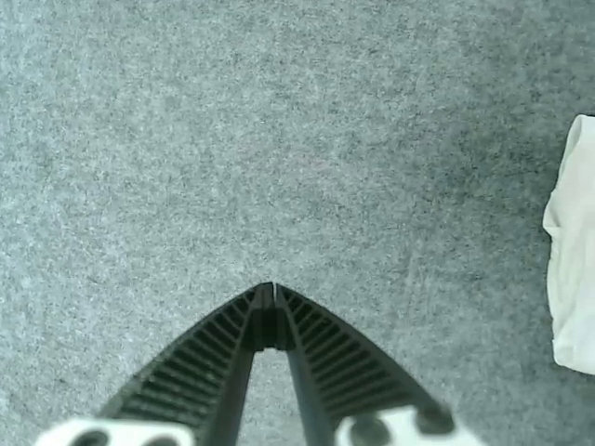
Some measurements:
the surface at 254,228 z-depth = 28.9cm
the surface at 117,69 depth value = 30.6cm
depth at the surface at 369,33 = 27.4cm
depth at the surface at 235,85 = 29.0cm
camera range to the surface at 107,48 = 30.7cm
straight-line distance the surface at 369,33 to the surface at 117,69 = 18.1cm
